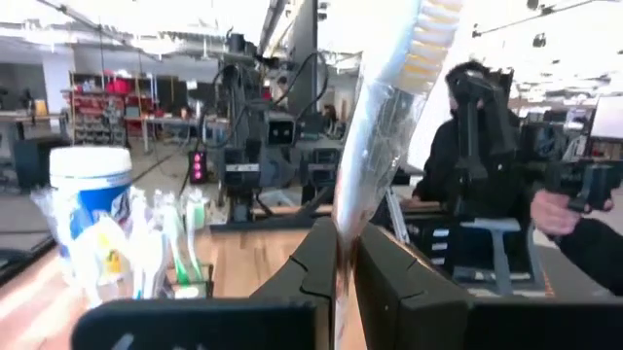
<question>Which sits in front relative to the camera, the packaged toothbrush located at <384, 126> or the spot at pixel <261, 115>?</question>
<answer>The packaged toothbrush located at <384, 126></answer>
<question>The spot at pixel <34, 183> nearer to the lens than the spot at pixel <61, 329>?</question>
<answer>No</answer>
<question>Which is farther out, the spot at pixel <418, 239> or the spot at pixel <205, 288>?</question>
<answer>The spot at pixel <418, 239></answer>
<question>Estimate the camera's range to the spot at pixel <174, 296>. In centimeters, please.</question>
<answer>29.7 centimeters</answer>
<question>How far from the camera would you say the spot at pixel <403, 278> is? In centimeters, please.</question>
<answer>6.6 centimeters</answer>
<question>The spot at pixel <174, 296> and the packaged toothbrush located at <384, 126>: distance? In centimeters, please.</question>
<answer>29.0 centimeters</answer>
